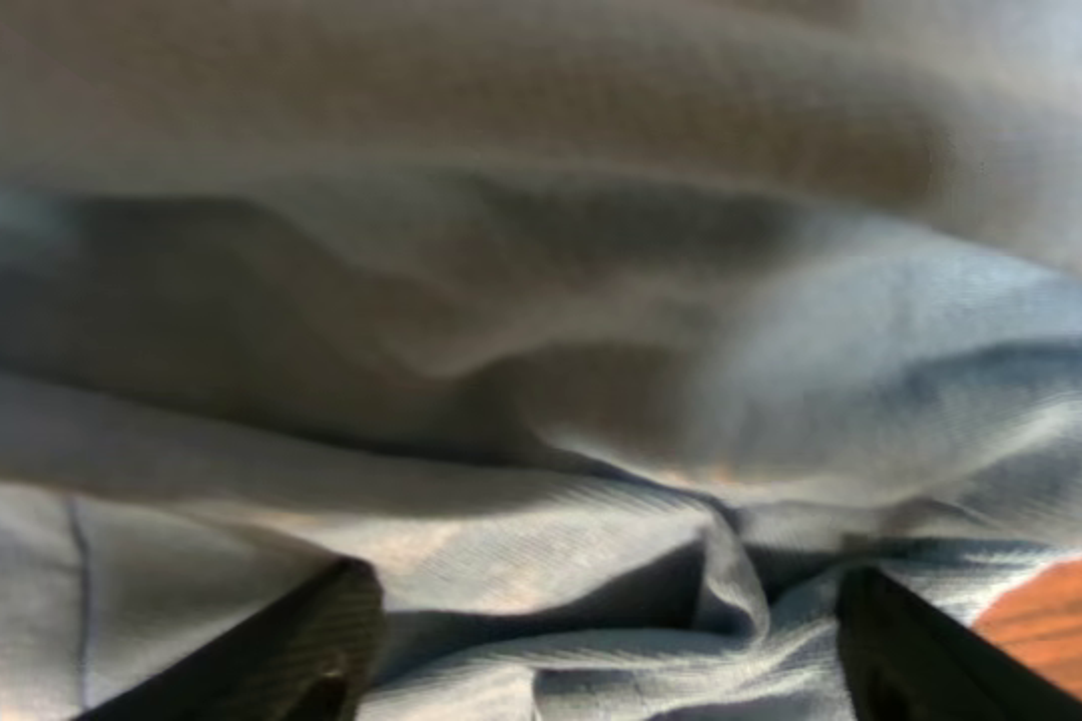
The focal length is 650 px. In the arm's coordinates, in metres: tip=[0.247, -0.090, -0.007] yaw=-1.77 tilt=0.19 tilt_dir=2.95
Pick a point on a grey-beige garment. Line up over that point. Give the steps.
Grey-beige garment: at (614, 309)
Where the gripper would land: (607, 592)
Gap right in the picture ≈ 0.001 m
Gap up in the picture ≈ 0.048 m
Picture right, in the arm's axes = (cos(yaw), sin(yaw)) = (cos(-1.77), sin(-1.77)) = (-0.198, -0.980)
Picture up, in the arm's axes = (-sin(yaw), cos(yaw)) = (0.980, -0.198)
Move = gap right × picture right + gap up × picture up = 0.001 × (-0.198, -0.980) + 0.048 × (0.980, -0.198) = (0.047, -0.010) m
Goal = tip + move = (0.247, -0.090) + (0.047, -0.010) = (0.294, -0.100) m
Length of the move = √(0.047² + (-0.010)²) = 0.048 m
Lined up to begin with (within 0.02 m)? 0.048 ≥ 0.02, so no
